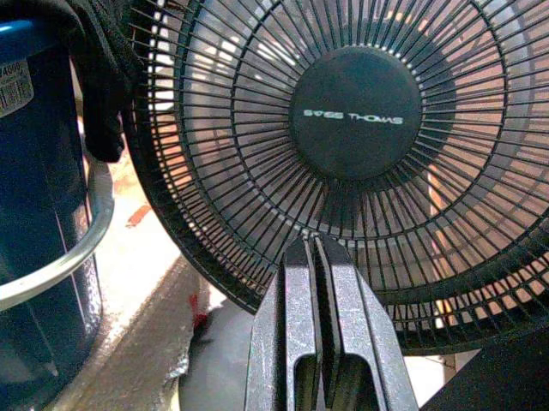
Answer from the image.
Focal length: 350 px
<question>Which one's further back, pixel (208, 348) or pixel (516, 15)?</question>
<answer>pixel (208, 348)</answer>
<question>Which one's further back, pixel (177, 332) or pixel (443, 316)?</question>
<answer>pixel (177, 332)</answer>
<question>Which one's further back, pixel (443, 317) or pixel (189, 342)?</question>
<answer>pixel (189, 342)</answer>
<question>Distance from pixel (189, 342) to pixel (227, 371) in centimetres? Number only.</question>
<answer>7.0</answer>
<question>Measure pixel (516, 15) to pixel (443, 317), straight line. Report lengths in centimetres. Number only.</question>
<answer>18.3</answer>
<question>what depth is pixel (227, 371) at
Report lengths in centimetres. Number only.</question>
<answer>48.2</answer>
